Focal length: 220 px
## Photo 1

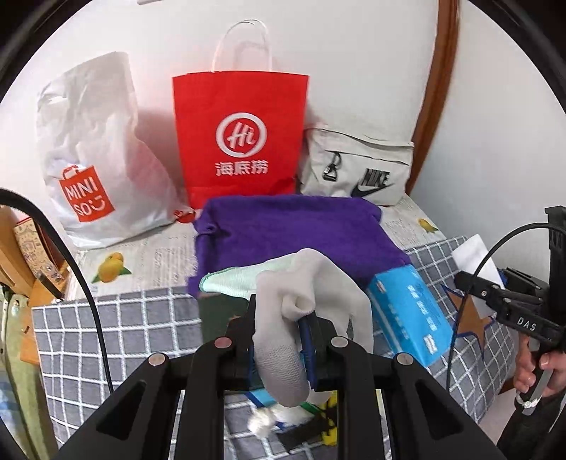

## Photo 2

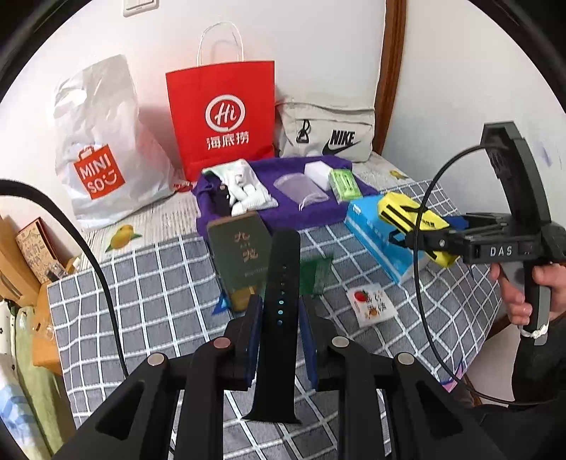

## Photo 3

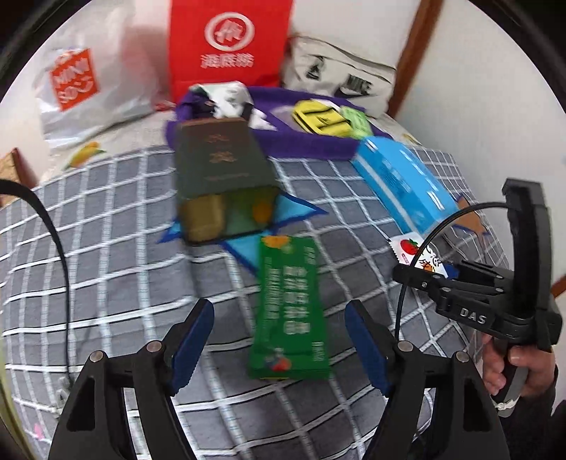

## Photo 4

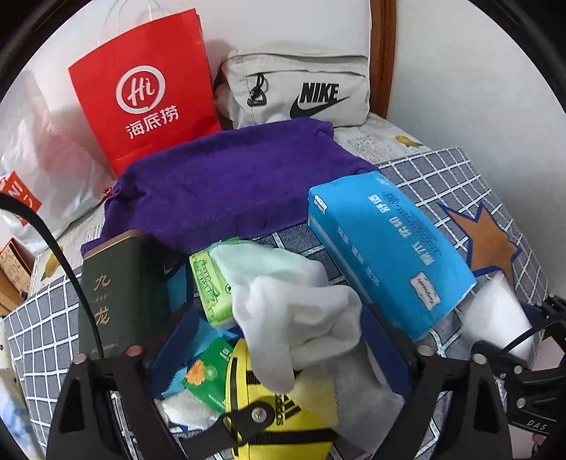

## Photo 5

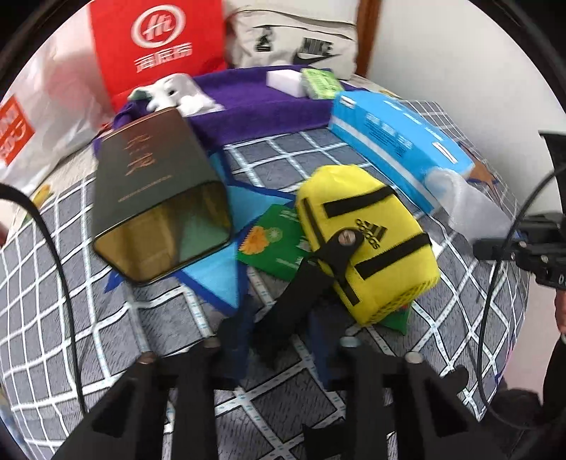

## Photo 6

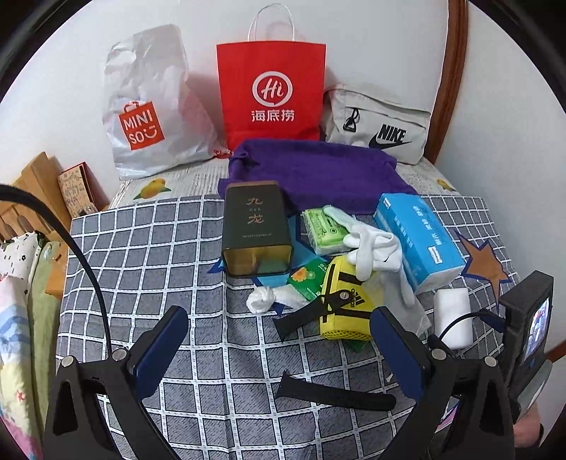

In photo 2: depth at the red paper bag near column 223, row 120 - 39.7 cm.
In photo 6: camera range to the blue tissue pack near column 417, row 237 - 25.1 cm.
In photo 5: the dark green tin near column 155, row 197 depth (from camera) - 8.8 cm.
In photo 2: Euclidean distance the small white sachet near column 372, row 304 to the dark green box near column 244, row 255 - 18.8 cm.
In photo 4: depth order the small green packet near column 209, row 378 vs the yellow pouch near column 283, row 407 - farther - The small green packet.
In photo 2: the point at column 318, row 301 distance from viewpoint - 28.9 cm.
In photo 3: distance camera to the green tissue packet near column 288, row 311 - 16.1 cm.
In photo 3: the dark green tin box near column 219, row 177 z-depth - 15.0 cm.
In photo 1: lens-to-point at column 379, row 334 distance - 28.4 cm.
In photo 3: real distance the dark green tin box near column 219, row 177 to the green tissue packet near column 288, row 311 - 11.4 cm.
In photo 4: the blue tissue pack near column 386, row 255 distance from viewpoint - 14.4 cm.
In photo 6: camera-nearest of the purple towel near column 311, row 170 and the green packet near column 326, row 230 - The green packet.
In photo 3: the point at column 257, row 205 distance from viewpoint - 17.0 cm.
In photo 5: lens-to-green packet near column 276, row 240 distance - 14.3 cm.
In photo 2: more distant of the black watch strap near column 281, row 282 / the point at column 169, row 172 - The point at column 169, row 172.
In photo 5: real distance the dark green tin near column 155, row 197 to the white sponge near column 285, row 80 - 31.4 cm.
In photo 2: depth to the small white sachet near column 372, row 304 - 28.1 cm.
